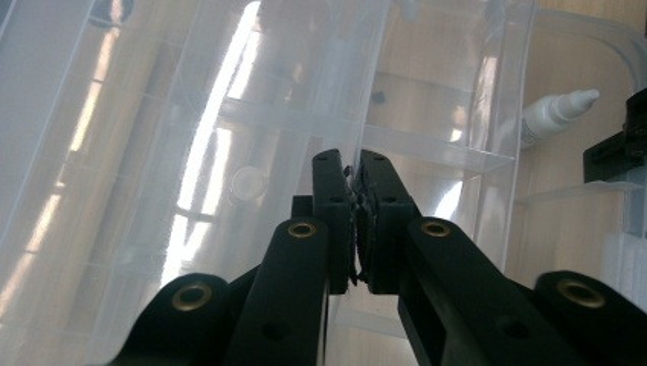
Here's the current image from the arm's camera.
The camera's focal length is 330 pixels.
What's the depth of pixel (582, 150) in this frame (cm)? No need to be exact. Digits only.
30

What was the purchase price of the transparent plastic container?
The photo cannot tell.

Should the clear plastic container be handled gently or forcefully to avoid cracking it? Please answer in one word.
Gently

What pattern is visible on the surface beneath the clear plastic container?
A light wood grain.

